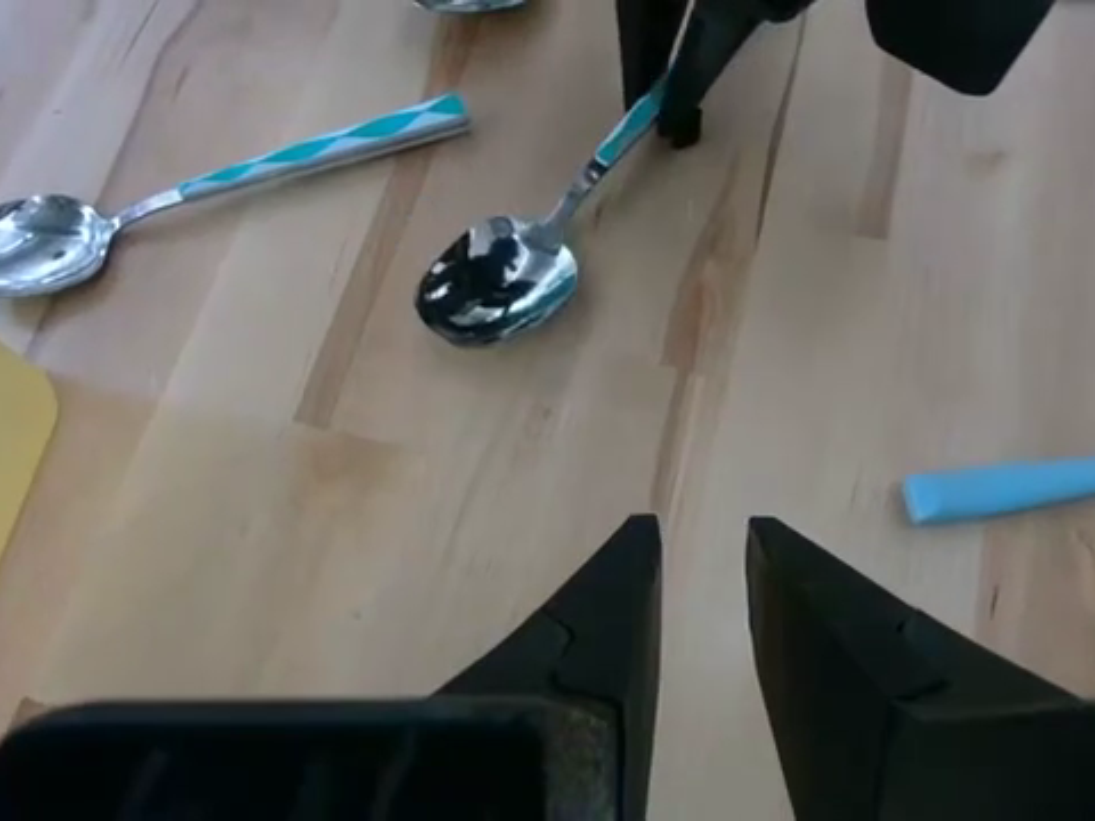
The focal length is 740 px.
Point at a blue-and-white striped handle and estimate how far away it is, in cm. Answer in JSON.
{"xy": [432, 122], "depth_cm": 25.4}
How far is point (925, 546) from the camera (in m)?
0.224
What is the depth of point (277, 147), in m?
0.262
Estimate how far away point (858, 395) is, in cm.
23.8
